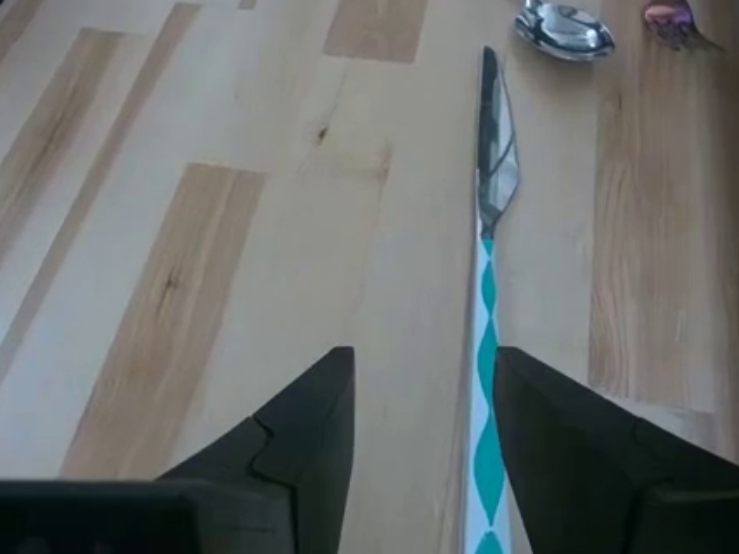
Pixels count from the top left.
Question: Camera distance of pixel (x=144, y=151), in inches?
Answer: Approximately 10.0 inches.

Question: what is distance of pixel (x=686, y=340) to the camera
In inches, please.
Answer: Approximately 8.1 inches.

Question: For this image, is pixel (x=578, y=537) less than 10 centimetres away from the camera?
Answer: Yes.

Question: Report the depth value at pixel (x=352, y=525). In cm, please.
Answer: Approximately 18.4 centimetres.

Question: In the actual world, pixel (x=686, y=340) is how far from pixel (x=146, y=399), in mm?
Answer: Approximately 198 millimetres.

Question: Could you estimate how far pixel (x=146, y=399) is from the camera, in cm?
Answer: Approximately 20.5 centimetres.

